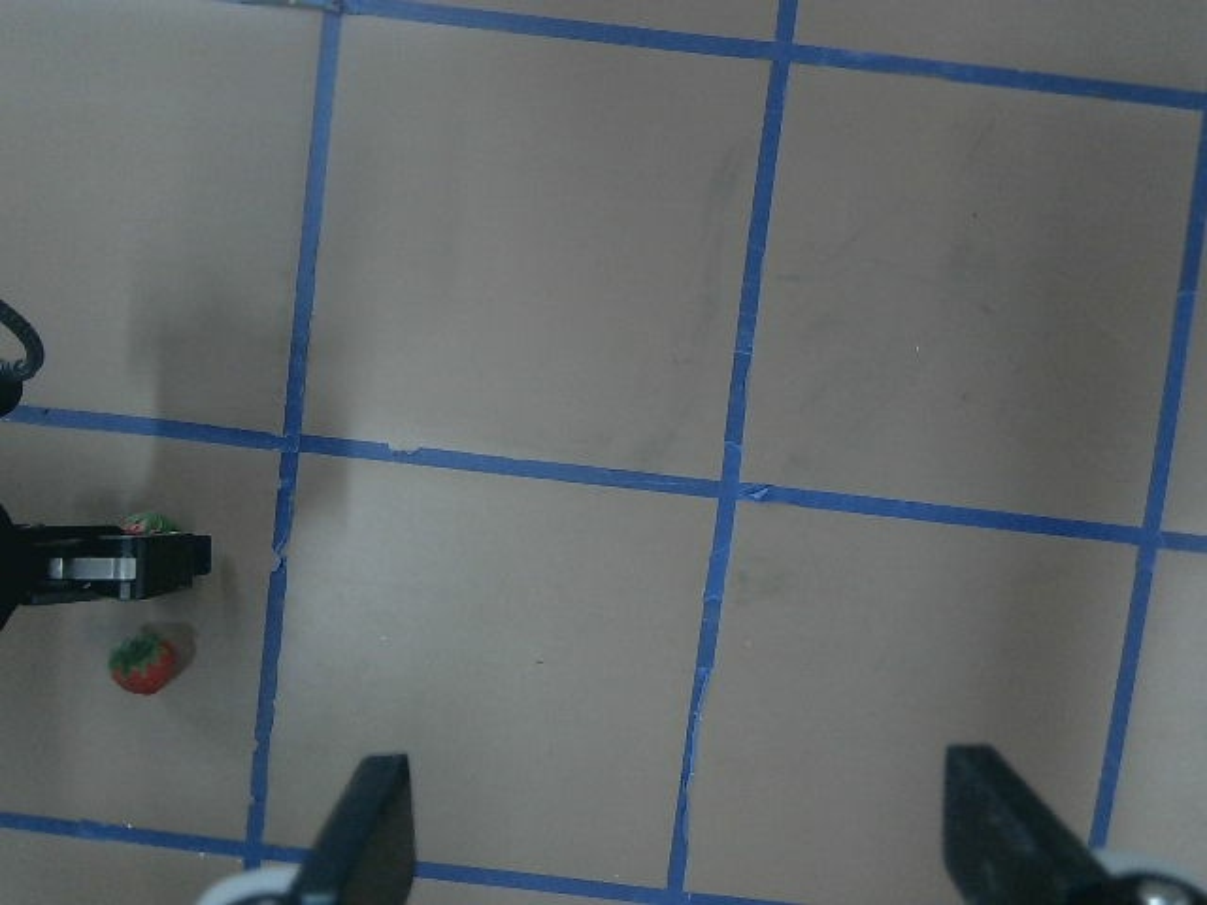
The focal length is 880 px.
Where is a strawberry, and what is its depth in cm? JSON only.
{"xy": [144, 658], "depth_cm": 46.8}
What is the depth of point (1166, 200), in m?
0.47
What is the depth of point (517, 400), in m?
0.48
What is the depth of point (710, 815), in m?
0.50
